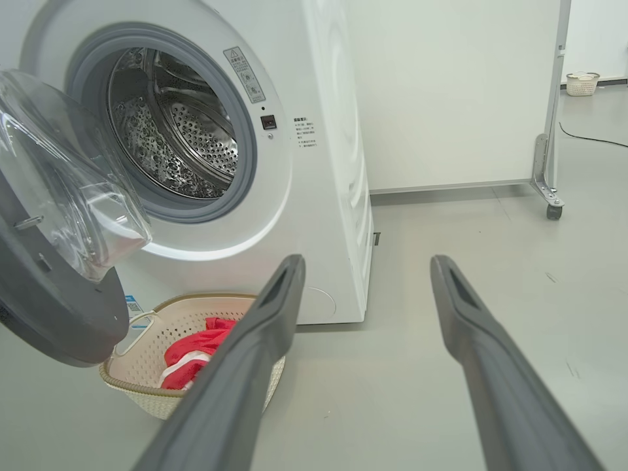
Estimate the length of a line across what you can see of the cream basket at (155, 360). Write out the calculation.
Actual size ≈ 20.8 cm
Endpoints: (129, 396), (204, 295)
Apparent size = √((204 - 129)² + (396 - 295)²) = 126 px
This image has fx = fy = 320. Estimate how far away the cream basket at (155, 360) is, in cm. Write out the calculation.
Depth = focal length × actual size / apparent size = 320 × 20.8 / 126 = 52.8 cm
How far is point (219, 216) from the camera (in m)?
0.56
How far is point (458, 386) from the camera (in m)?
0.53
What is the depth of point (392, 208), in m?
1.12
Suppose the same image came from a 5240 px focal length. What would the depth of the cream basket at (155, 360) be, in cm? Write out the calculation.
Depth = focal length × actual size / apparent size = 5240 × 20.8 / 126 = 865.0 cm
